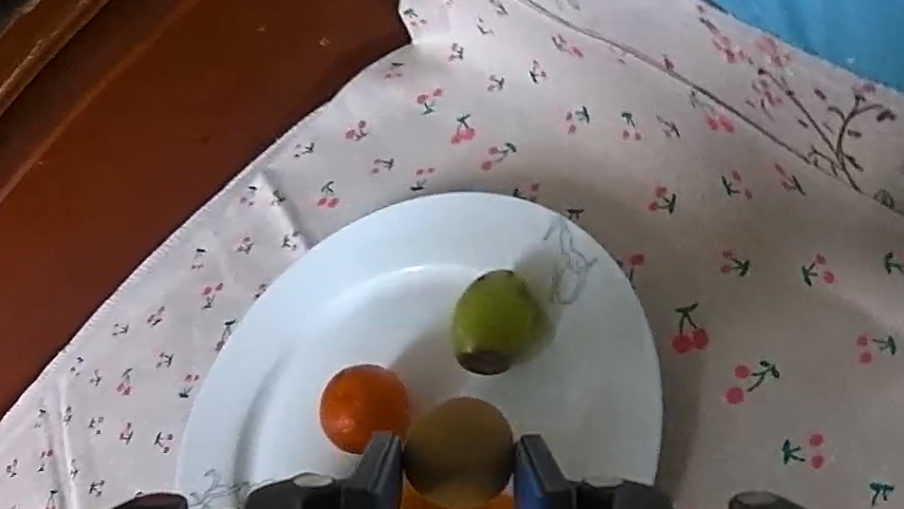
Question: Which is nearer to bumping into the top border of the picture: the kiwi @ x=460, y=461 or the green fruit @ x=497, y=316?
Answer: The green fruit.

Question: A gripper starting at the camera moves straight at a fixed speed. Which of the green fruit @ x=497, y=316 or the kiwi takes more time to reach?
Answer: The green fruit.

